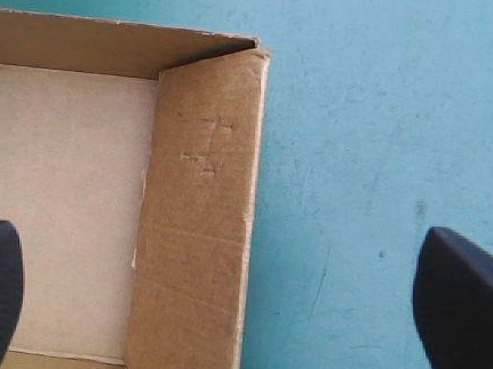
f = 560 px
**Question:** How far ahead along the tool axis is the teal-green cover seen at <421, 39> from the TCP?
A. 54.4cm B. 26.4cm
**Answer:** B.

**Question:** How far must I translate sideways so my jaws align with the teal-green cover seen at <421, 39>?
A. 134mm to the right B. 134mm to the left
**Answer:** A.

